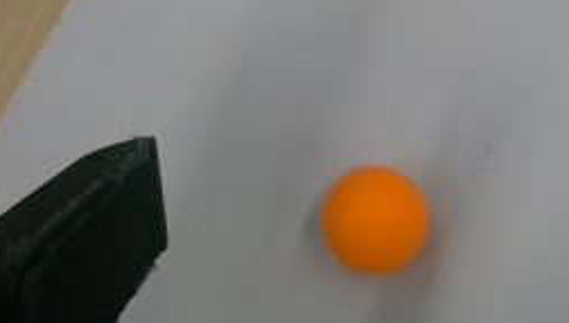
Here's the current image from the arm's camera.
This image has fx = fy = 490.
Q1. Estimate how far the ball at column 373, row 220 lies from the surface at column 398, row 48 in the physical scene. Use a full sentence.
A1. The distance from the surface at column 398, row 48 to the ball at column 373, row 220 is 9.2 cm.

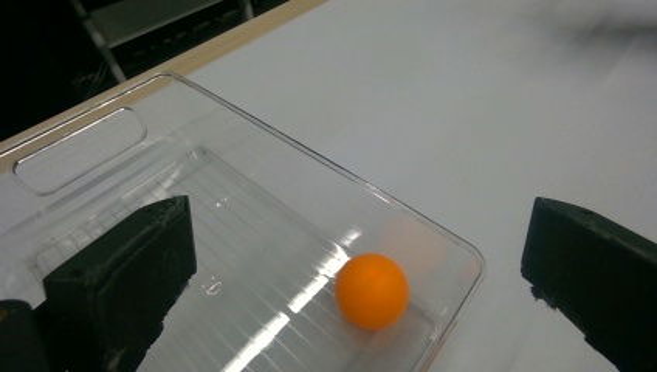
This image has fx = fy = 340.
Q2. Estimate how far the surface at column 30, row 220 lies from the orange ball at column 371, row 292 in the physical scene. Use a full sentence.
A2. The distance from the orange ball at column 371, row 292 to the surface at column 30, row 220 is 29.1 cm.

